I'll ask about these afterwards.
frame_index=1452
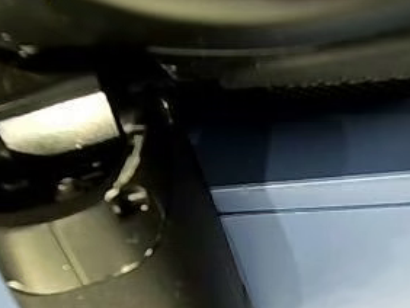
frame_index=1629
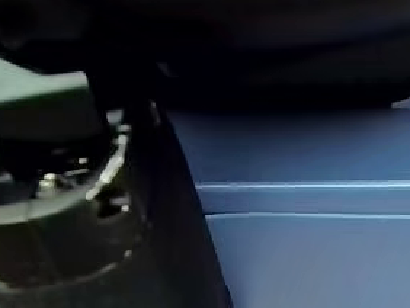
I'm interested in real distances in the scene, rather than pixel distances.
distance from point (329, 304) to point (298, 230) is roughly 2 cm
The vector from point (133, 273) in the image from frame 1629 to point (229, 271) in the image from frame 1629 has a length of 3 cm.
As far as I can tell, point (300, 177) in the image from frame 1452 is 8 cm from the camera.
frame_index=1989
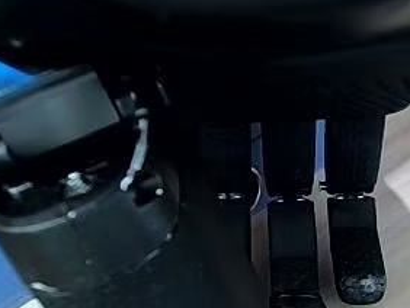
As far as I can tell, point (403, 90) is 7 cm from the camera.
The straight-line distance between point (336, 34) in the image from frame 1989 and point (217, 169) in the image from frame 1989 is 8 cm.
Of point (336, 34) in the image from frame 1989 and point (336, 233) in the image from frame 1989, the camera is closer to point (336, 34) in the image from frame 1989.
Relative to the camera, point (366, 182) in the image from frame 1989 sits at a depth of 13 cm.
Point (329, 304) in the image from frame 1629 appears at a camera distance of 9 cm.
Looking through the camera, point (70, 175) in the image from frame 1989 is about 6 cm away.
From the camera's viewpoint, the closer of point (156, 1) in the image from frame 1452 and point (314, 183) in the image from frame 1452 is point (156, 1) in the image from frame 1452.
